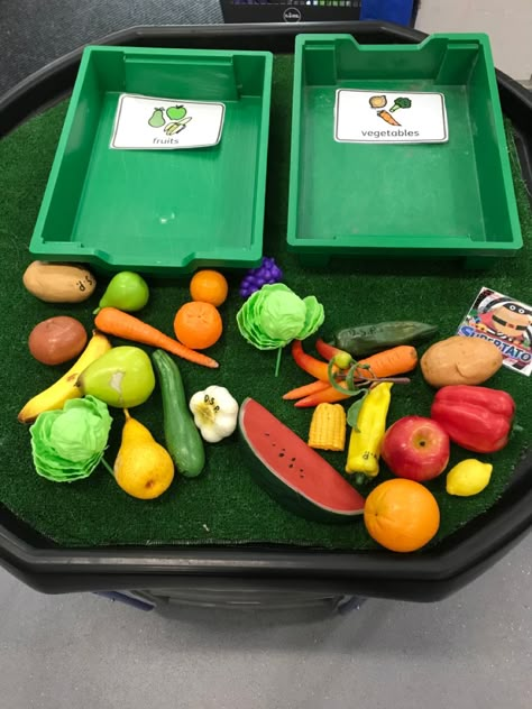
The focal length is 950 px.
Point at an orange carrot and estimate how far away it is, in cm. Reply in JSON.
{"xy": [146, 334], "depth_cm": 122.6}
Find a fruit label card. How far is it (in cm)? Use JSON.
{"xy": [165, 123], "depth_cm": 139.3}
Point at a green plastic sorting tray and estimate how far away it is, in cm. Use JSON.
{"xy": [161, 183], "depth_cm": 136.1}
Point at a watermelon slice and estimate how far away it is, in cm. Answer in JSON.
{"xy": [294, 469], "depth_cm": 112.6}
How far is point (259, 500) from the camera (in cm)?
115.1
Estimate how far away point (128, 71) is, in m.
1.400
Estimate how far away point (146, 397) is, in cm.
118.4
